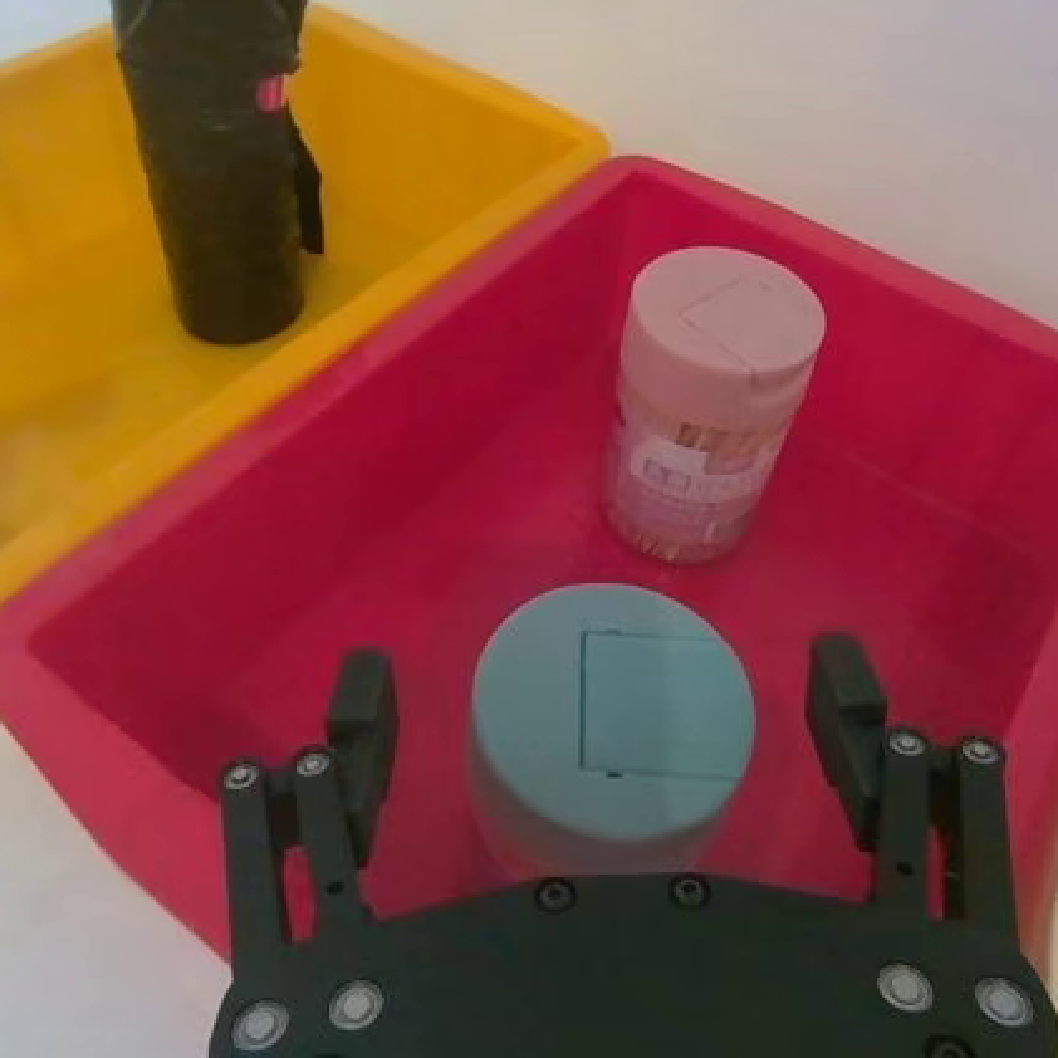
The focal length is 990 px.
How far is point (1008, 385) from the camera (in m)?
0.274
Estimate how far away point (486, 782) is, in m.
0.165
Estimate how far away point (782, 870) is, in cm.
23.4
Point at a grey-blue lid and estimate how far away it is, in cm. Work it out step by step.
Position in the image: (611, 694)
Endpoints: (473, 714), (752, 714)
Span in the image = 752 - 473 = 279 px
Actual span ≈ 4.7 cm
Distance from the camera = focal length · actual span / span in the image = 990 · 4.7 / 279 = 16.7 cm
